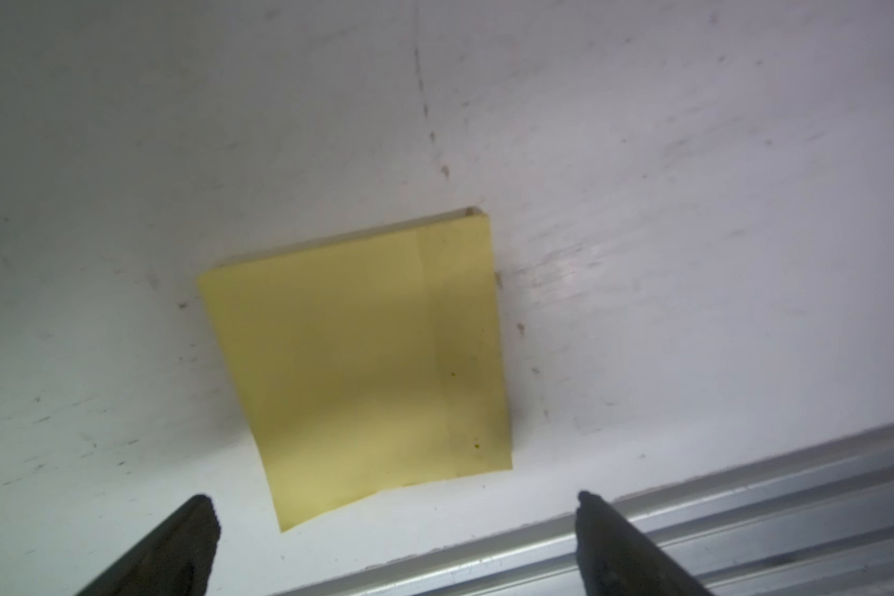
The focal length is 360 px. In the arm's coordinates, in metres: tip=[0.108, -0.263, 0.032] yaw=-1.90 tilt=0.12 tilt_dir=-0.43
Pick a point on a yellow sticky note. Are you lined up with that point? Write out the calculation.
Yellow sticky note: at (358, 333)
Where the gripper would land: (403, 448)
Gap right in the picture ≈ -0.012 m
Gap up in the picture ≈ 0.039 m
Picture right, in the arm's axes = (cos(yaw), sin(yaw)) = (cos(-1.90), sin(-1.90)) = (-0.323, -0.946)
Picture up, in the arm's axes = (-sin(yaw), cos(yaw)) = (0.946, -0.323)
Move = gap right × picture right + gap up × picture up = -0.012 × (-0.323, -0.946) + 0.039 × (0.946, -0.323) = (0.041, -0.001) m
Target = tip + move = (0.108, -0.263) + (0.041, -0.001) = (0.149, -0.264) m
Length of the move = √(0.041² + (-0.001)²) = 0.041 m
Lined up (within 0.02 m)? 0.041 ≥ 0.02, so no
